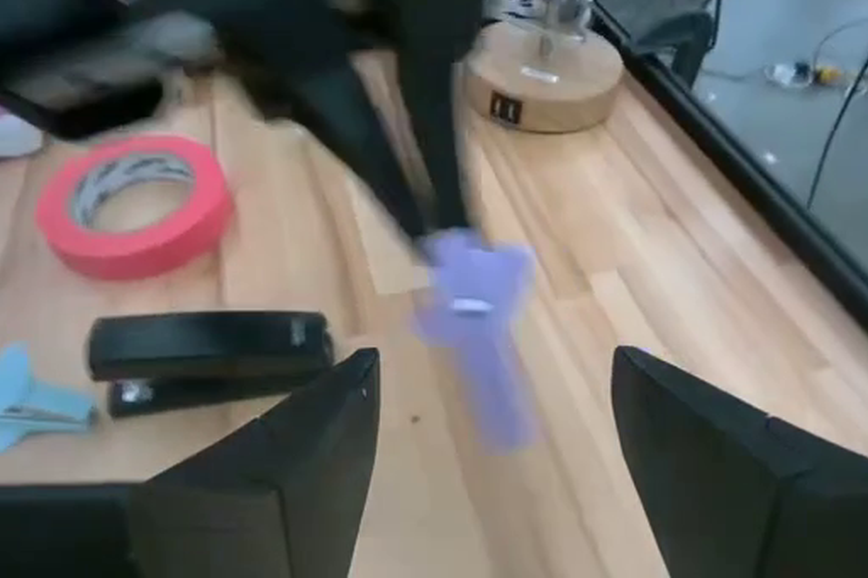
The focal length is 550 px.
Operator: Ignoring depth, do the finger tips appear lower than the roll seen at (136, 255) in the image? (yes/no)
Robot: Yes.
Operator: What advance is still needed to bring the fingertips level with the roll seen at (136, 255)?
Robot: Close to 8.9in.
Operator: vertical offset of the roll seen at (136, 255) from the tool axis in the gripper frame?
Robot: It's 2.0in down.
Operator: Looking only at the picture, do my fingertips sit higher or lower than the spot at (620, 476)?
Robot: The fingertips are higher in the picture.
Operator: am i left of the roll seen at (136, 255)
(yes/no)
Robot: No
